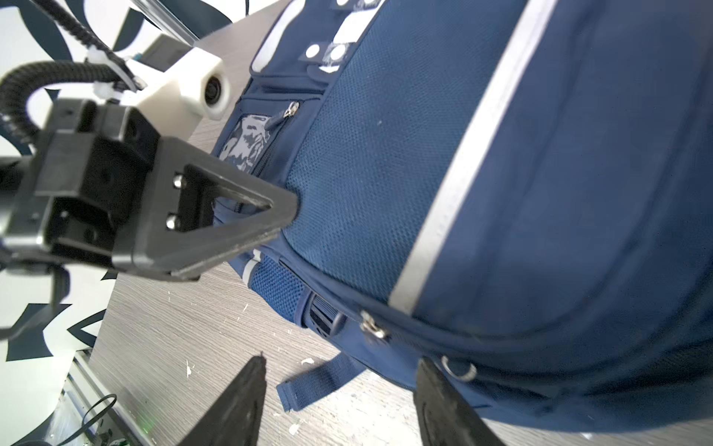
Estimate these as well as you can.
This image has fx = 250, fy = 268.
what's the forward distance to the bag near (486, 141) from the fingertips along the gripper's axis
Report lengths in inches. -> Approx. 2.0in.
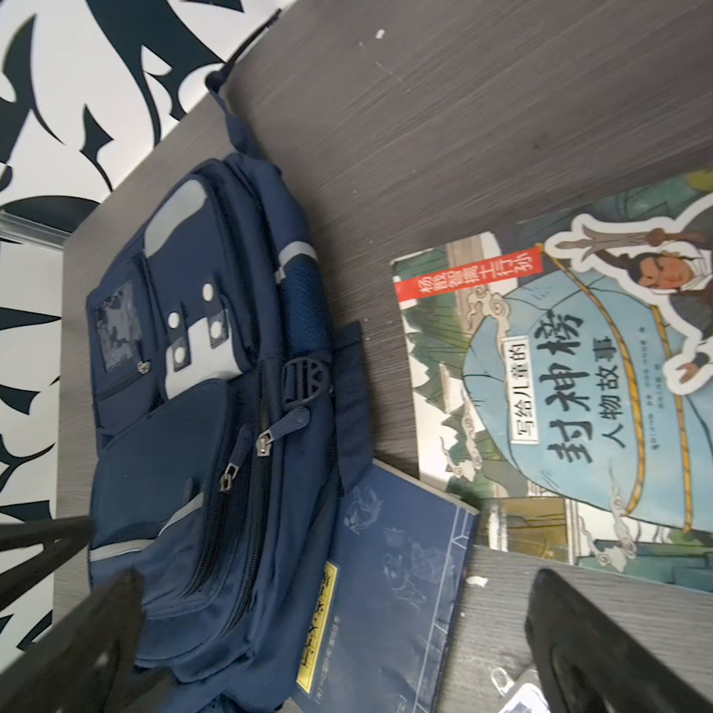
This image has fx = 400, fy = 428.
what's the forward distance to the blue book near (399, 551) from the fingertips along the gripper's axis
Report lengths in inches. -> Approx. 4.8in.
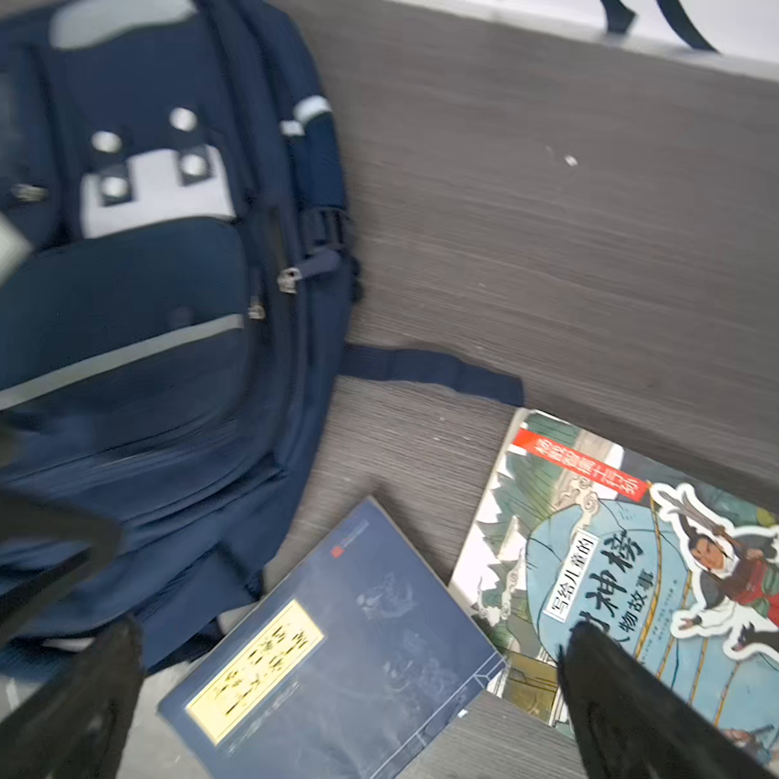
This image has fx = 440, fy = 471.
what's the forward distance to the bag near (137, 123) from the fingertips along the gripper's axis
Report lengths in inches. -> Approx. 12.2in.
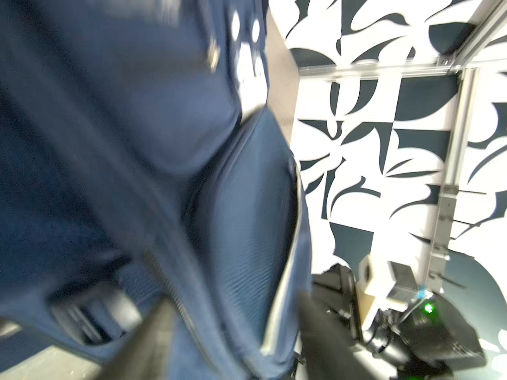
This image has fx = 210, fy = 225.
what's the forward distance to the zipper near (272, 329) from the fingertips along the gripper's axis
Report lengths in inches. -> Approx. 1.2in.
